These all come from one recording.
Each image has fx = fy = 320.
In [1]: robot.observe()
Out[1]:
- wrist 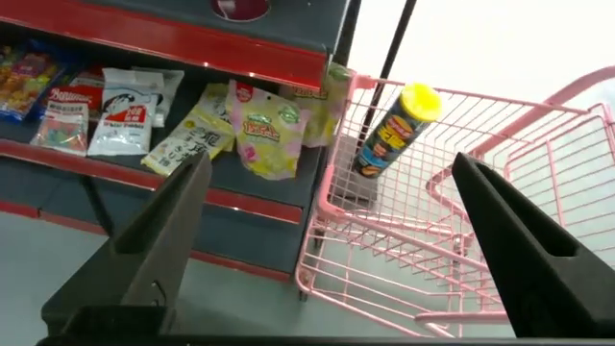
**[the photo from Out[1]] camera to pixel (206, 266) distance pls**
approx. 1.124 meters

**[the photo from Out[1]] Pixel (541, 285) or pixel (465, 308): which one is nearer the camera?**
pixel (541, 285)

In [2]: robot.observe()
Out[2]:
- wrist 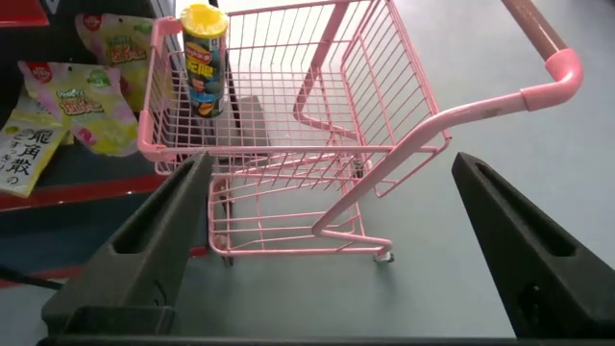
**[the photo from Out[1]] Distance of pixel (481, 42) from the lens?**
approx. 1.963 meters

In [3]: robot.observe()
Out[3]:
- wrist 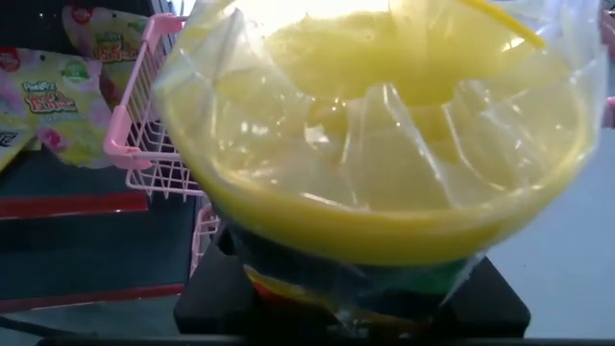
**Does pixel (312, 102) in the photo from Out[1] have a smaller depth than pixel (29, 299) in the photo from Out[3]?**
yes

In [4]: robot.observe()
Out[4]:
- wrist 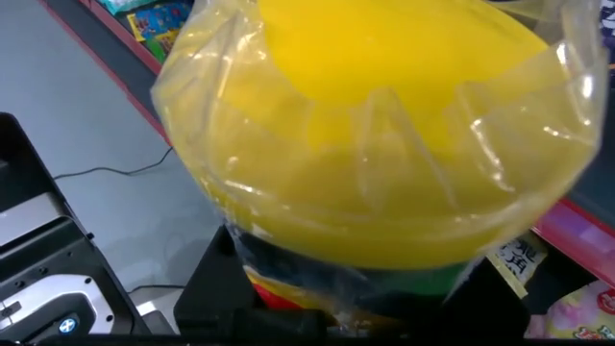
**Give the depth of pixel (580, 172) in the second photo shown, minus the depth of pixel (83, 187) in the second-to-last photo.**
0.942 meters

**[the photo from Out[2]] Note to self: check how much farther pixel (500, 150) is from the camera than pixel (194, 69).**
approx. 0.983 meters

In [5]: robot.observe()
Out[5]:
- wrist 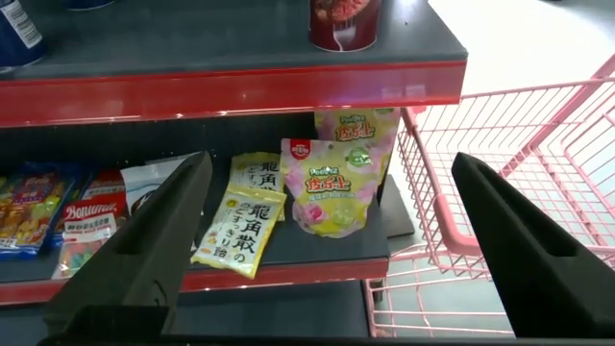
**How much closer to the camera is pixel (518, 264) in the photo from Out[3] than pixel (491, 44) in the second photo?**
0.679 meters

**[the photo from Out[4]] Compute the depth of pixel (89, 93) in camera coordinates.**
approx. 1.487 meters

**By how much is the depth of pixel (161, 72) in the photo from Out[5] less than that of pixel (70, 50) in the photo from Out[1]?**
0.542 meters

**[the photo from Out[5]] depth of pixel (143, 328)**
approx. 0.060 meters

